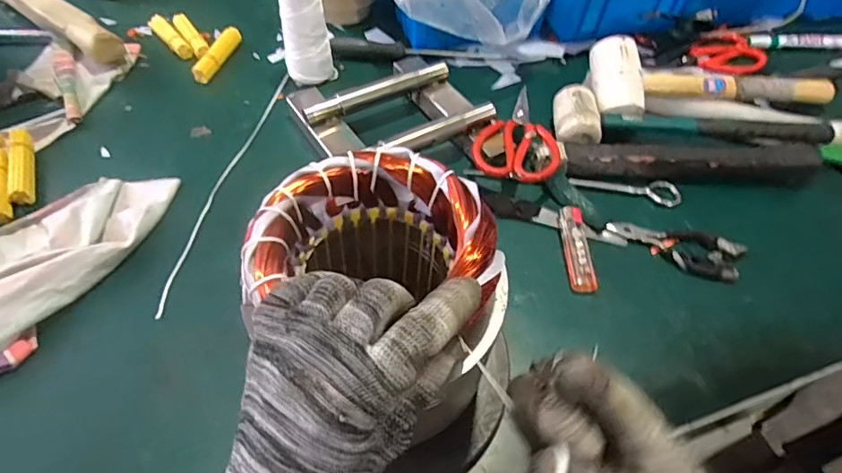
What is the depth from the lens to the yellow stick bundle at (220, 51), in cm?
65.1
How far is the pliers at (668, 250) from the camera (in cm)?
47.9
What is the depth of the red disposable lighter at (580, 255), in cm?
47.3
